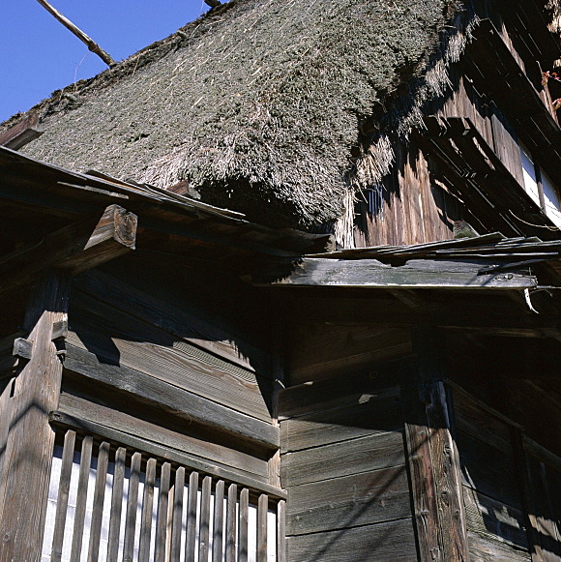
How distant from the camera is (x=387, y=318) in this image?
12.8ft

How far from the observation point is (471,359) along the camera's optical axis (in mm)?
4187

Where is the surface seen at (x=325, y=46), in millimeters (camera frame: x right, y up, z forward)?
(257, 1335, 4507)

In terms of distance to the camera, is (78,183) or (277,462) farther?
(277,462)

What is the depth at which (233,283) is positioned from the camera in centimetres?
417

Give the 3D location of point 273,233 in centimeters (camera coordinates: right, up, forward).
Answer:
(-3, 22, 366)

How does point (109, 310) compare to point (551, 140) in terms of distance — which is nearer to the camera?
point (109, 310)

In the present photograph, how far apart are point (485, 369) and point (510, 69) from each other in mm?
3921

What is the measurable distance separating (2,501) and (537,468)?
9.47 ft

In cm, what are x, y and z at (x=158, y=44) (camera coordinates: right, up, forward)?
(-135, 261, 877)

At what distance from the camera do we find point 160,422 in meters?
3.50

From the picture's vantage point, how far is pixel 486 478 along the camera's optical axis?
12.7ft

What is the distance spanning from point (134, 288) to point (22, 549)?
1.26 meters

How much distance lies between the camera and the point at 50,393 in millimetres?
2973

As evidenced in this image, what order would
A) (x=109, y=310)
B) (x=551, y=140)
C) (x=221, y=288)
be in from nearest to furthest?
(x=109, y=310), (x=221, y=288), (x=551, y=140)

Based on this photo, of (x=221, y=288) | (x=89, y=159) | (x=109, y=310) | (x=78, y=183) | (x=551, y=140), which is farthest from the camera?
(x=551, y=140)

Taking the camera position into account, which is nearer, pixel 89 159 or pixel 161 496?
pixel 161 496

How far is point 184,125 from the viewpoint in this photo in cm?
455

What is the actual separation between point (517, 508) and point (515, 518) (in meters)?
0.09

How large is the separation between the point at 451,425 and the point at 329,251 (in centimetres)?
99

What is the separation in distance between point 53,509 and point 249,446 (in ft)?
3.77

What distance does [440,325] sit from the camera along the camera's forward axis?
3.79 m

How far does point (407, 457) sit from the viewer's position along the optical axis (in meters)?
3.60
